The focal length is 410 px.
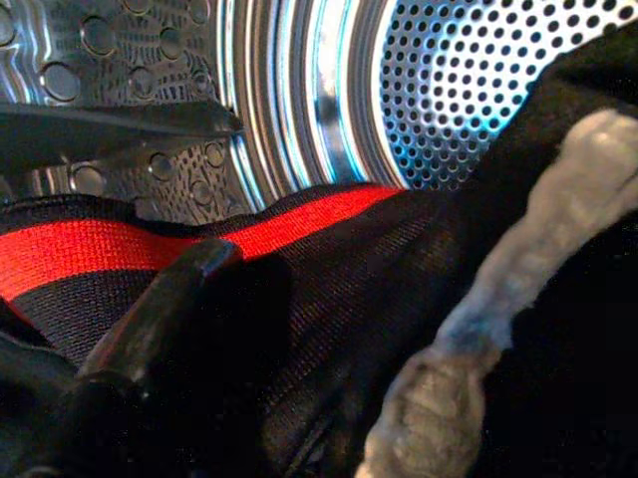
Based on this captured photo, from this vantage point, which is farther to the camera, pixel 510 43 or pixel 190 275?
pixel 510 43

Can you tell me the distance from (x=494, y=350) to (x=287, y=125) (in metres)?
0.401

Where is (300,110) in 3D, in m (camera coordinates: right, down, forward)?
(-0.020, -0.136, 0.441)

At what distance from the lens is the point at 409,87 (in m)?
0.413

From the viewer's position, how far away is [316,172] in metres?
0.455

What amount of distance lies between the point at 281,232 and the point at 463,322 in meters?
0.061

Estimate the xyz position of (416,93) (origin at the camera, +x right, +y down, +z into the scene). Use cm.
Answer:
(10.0, -14.4, 41.1)

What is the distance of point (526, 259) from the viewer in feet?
0.242

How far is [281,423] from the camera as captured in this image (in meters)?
0.081

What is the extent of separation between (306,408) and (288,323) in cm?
2.0

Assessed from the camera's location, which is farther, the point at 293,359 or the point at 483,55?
the point at 483,55

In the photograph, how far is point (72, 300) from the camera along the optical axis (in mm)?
85

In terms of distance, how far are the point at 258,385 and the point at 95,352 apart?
3.3cm

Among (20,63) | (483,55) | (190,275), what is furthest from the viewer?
(483,55)

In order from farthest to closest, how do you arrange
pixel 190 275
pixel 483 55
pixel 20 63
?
pixel 483 55
pixel 20 63
pixel 190 275

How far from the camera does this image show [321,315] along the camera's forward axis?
94 mm

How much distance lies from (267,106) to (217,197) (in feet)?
0.375

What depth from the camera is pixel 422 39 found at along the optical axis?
39.8 centimetres

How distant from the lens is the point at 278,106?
43.9cm

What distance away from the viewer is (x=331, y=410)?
0.079 metres

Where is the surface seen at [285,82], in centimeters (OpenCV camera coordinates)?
(-3.6, -16.4, 43.3)

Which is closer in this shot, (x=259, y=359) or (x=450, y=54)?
(x=259, y=359)

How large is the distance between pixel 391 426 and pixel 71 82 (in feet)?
1.092
